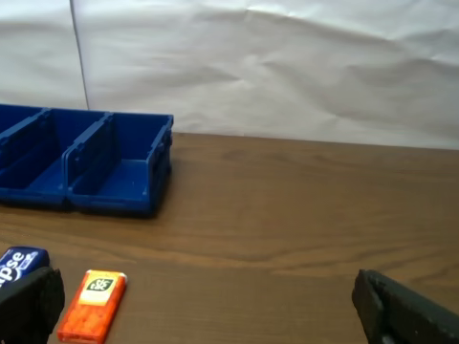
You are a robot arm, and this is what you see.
The TCP must translate sideways to align with the blue pack at pixel (23, 259), by 7 inches to the left.
In the gripper's forward direction, the gap from the tips to the blue pack at pixel (23, 259) measures 6 inches.
